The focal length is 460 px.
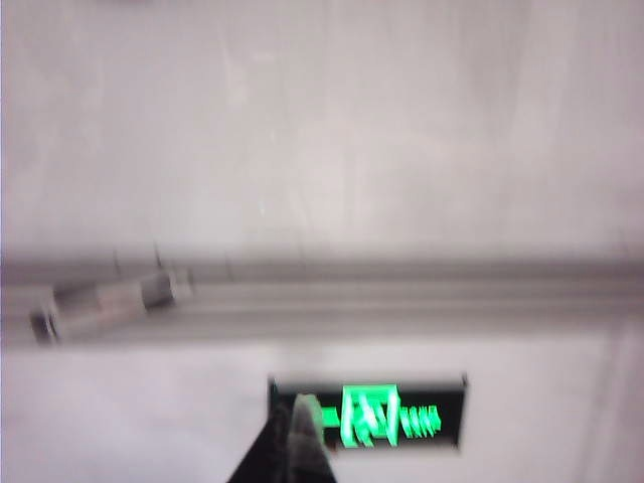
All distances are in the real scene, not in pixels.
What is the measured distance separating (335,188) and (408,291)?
128mm

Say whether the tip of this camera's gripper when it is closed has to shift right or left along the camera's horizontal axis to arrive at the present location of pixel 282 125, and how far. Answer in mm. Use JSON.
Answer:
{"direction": "left", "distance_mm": 30}

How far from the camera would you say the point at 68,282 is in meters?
0.42

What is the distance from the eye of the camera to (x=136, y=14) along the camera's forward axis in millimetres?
357

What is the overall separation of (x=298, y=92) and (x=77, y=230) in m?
0.23

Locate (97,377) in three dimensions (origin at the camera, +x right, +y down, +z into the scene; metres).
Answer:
(-0.217, 0.130, 0.434)

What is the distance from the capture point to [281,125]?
396mm

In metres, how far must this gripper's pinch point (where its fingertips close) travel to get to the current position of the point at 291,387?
0.38

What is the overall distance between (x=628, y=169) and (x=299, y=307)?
13.48 inches

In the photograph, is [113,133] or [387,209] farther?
[387,209]

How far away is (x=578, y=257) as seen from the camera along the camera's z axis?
469 mm

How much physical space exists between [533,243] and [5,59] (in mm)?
492

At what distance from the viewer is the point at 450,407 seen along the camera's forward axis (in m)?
0.48

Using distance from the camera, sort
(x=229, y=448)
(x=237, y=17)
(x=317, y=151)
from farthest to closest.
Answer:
(x=229, y=448)
(x=317, y=151)
(x=237, y=17)

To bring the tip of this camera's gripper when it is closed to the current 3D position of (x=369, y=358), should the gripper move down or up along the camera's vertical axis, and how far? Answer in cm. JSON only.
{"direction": "down", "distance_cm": 8.0}

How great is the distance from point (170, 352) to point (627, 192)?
466mm

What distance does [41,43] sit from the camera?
0.36 m

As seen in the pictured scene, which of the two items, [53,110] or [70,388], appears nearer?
[53,110]

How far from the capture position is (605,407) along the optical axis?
505 mm

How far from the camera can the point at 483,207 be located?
1.447ft

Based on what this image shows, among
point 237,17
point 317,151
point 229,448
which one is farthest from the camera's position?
point 229,448

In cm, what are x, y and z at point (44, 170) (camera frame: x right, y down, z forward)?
(-24.0, -5.9, 39.1)

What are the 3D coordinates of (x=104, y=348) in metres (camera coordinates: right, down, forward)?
(-0.203, 0.099, 0.417)

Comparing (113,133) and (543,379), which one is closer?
(113,133)

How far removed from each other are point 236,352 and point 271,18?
0.30 meters

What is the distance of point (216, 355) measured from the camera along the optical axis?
43.6cm

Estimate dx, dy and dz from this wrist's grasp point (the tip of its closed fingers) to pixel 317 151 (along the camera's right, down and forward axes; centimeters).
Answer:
(0.0, -11.6, 31.1)
